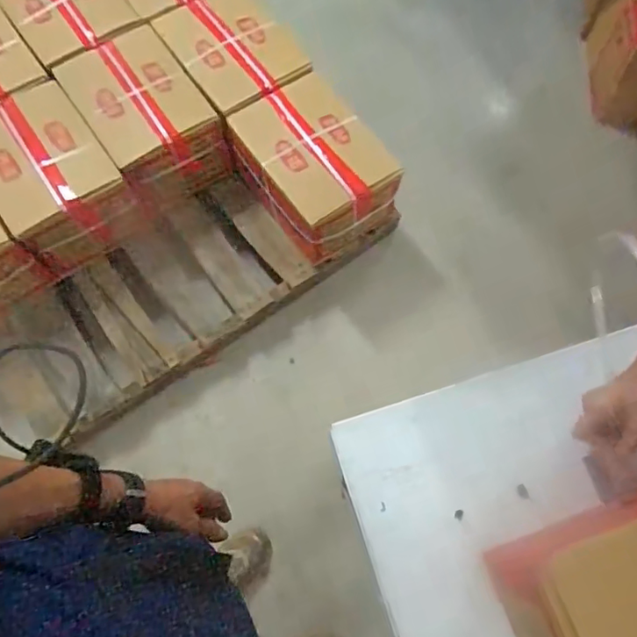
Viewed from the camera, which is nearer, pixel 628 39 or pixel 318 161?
pixel 318 161

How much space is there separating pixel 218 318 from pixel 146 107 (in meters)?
0.56

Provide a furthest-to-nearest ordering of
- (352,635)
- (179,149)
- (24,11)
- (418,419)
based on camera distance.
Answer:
1. (24,11)
2. (179,149)
3. (352,635)
4. (418,419)

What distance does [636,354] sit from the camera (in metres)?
0.62

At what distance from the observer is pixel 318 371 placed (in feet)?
4.78

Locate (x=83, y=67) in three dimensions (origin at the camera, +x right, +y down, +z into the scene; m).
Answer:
(-0.566, -0.607, 1.358)

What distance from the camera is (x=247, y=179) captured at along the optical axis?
138.1cm

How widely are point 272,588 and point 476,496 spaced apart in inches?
32.78

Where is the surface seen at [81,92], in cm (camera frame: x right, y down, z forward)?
(-57.5, -54.7, 135.9)

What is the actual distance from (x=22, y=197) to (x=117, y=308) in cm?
32.7

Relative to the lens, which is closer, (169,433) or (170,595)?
(170,595)

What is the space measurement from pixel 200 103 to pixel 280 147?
0.27 m

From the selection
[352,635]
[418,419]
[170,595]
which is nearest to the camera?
[170,595]

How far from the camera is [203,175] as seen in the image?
138.7cm

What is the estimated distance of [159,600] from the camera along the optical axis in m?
0.52

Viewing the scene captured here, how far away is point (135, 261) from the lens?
1403mm

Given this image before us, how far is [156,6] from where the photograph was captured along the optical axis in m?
1.54

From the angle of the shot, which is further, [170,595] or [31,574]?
[170,595]

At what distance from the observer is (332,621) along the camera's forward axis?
1244 millimetres

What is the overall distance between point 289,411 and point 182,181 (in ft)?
2.19

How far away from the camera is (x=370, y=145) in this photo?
1.33 m

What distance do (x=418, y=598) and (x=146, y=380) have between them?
3.082 feet

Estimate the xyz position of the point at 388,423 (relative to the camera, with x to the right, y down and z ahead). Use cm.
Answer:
(9.4, 14.0, 69.0)
